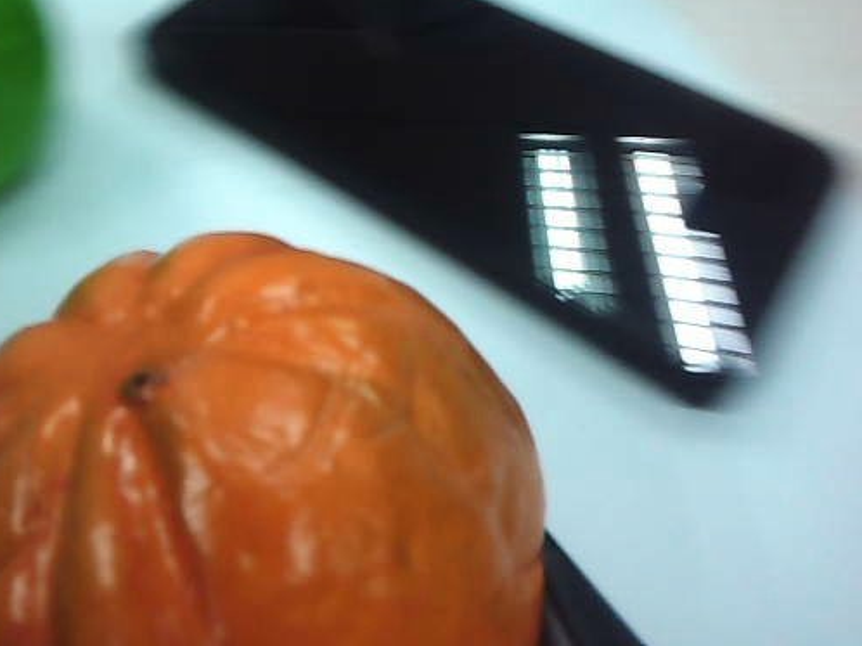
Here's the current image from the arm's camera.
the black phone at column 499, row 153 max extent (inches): 6
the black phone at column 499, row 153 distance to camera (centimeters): 19
